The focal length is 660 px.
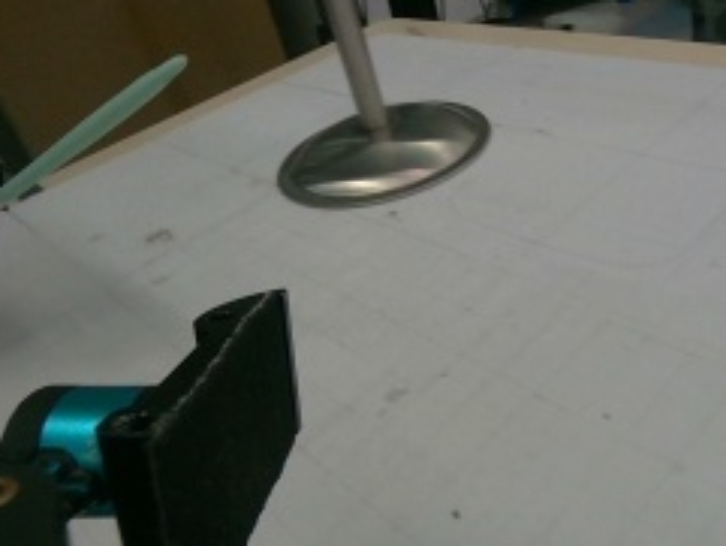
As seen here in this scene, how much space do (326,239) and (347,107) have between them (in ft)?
0.667

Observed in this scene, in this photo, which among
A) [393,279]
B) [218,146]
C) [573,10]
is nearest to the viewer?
[393,279]

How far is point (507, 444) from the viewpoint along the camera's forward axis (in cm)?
22.5

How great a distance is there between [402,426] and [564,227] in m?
0.140

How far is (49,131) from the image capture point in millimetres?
1667

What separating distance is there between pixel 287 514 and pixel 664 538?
4.95 inches

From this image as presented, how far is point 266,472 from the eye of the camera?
0.090 meters

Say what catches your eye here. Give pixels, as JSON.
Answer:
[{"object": "utensil", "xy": [91, 128]}]

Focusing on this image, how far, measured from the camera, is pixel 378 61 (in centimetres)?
62.6

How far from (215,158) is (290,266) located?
19.8 centimetres

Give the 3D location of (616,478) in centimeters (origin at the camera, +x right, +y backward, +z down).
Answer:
(8.2, -20.0, 6.7)

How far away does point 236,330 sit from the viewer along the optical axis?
8.7 cm

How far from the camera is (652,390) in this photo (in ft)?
0.733

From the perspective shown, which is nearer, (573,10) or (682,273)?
(682,273)

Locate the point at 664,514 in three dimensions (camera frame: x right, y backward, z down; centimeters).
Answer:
(9.1, -18.5, 7.4)

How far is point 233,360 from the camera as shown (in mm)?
84

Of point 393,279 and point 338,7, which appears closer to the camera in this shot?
point 393,279

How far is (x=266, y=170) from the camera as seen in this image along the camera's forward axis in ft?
1.583
